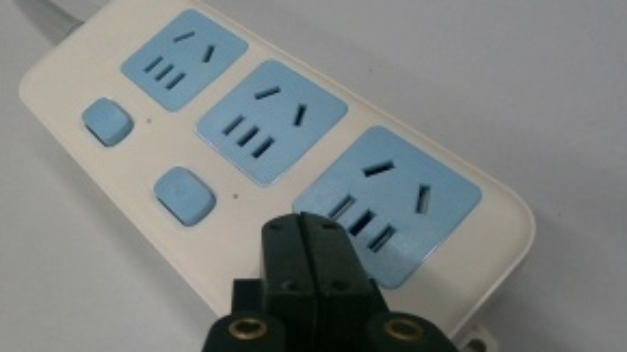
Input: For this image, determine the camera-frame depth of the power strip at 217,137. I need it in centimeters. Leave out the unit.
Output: 14
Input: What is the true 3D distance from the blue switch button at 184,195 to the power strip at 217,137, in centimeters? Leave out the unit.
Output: 2
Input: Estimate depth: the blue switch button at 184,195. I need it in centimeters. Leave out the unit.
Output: 13
